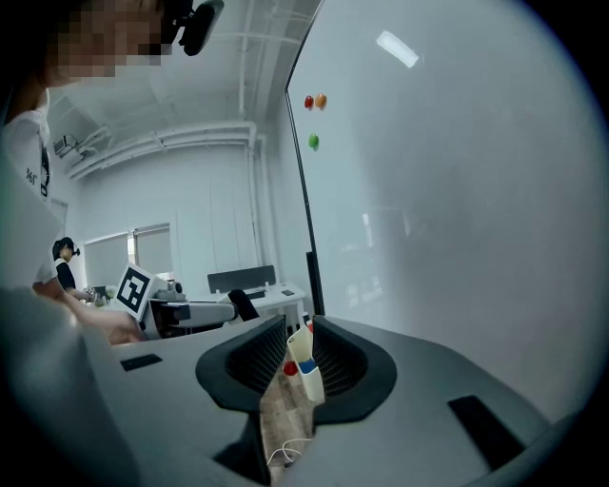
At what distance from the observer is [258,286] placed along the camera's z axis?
1.704 meters

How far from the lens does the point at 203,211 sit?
1641 millimetres

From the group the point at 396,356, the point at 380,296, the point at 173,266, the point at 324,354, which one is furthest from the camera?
the point at 173,266

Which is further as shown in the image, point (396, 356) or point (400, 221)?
point (400, 221)

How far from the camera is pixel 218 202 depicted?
1.720 metres

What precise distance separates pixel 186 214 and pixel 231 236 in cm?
70.2

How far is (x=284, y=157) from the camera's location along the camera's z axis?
66.05 inches

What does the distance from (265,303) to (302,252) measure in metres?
0.619

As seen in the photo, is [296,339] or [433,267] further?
[296,339]

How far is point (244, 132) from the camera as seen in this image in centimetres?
163.8

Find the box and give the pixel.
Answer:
[304, 364]

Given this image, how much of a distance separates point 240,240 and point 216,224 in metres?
0.376

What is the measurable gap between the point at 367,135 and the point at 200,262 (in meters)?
2.032

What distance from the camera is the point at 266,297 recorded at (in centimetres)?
134.5

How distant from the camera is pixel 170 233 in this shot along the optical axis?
146.6 centimetres

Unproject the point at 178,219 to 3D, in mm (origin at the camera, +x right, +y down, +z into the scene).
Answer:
(-1636, -321, 1513)

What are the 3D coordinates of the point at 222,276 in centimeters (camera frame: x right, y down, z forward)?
(-97.3, 39.3, 156.6)

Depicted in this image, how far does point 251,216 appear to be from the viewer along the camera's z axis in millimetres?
1860
